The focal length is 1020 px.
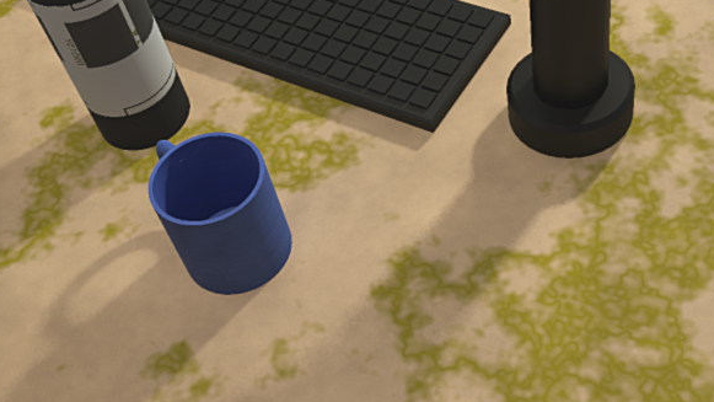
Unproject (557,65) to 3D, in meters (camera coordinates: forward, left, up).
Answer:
(0.692, -0.137, 0.092)

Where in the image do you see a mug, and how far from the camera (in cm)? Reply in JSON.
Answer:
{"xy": [211, 192], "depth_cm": 74.2}

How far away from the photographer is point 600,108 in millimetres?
718

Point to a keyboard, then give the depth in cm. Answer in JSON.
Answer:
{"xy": [310, 19], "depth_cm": 85.6}

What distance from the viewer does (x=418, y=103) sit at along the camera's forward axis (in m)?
0.775

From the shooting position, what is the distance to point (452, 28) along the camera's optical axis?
0.820m

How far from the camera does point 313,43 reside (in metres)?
0.837

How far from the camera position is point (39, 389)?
2.281 ft

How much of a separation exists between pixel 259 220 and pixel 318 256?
66 millimetres

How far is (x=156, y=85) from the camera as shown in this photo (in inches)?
30.85

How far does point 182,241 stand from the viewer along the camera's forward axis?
2.214 feet

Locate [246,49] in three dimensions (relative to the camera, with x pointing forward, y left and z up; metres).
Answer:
(0.850, 0.091, 0.125)

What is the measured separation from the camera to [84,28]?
28.32 inches
